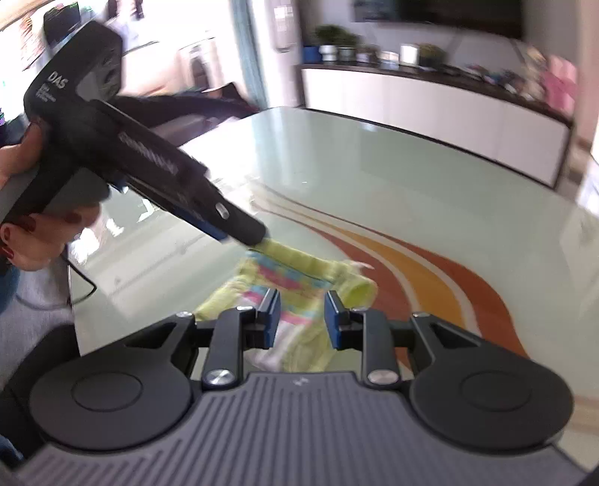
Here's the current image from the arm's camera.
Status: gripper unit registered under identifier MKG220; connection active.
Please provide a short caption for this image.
Handheld gripper reaching a striped cloth on a table

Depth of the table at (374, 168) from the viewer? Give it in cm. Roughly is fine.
45

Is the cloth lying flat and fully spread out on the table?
No, it is bunched up.

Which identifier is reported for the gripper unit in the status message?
The reported identifier is MKG220.

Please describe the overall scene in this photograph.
A dark gripper with two upright fingers is in the foreground, facing a glossy, pale table decorated with curved orange and brown stripes. A hand at the left holds another black gripper device near a crumpled yellow-green cloth with coloured stripes. In the background, a long white cabinet with a dark top holds plants and various small items.

